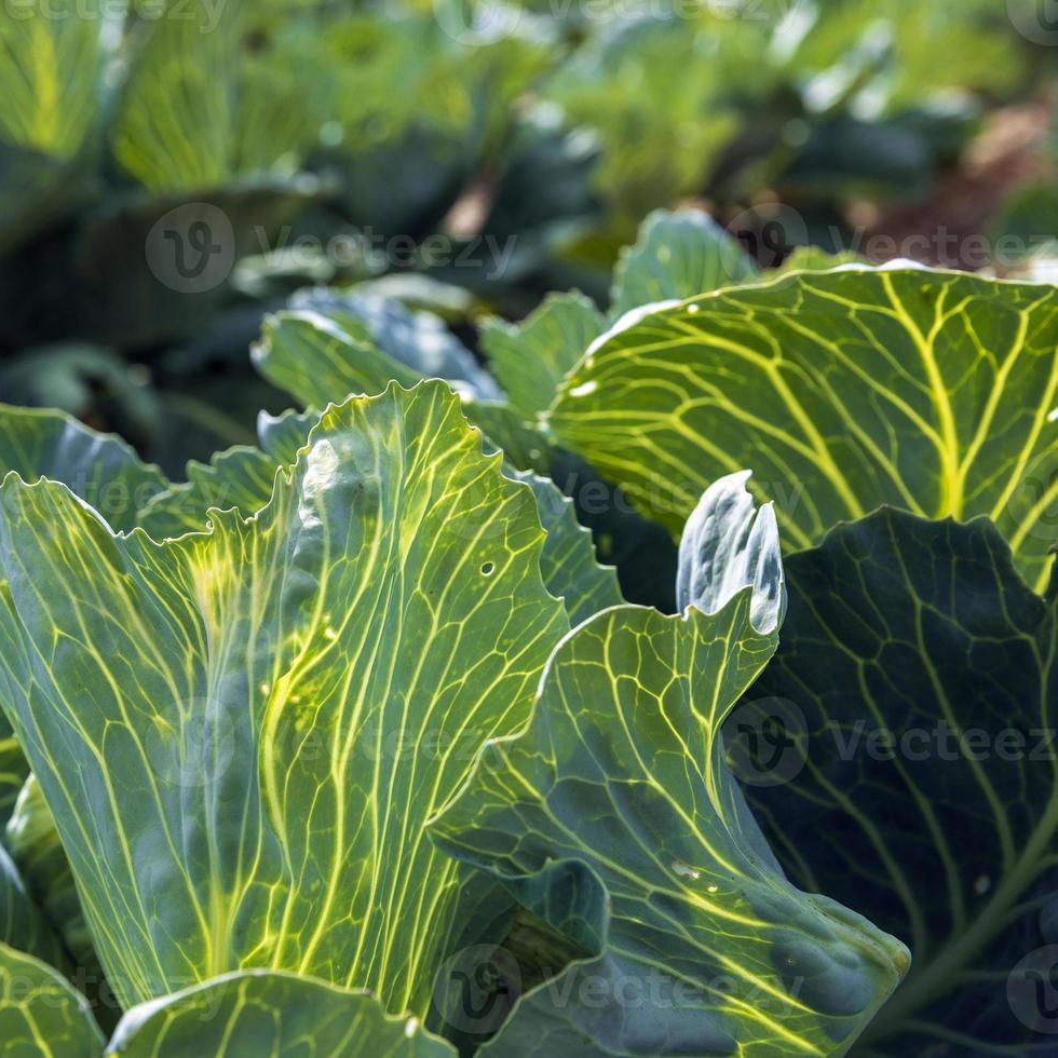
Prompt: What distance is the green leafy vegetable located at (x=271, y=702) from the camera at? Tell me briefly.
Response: Roughly 0.883 meters.

